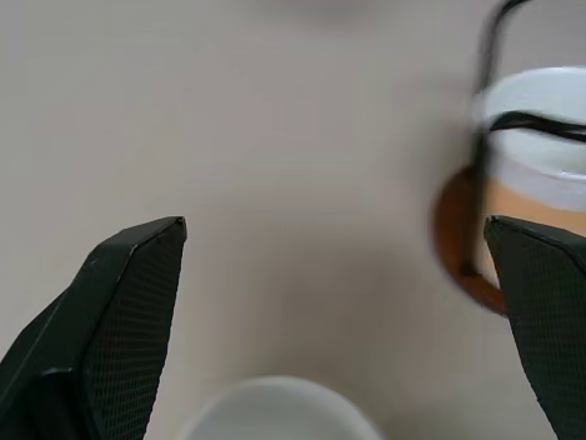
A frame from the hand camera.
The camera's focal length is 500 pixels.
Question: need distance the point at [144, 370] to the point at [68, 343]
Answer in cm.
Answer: 2.0 cm.

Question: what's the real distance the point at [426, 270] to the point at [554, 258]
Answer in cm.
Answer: 19.9 cm.

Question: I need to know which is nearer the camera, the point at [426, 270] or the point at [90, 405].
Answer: The point at [90, 405].

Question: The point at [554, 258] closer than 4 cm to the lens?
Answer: No.

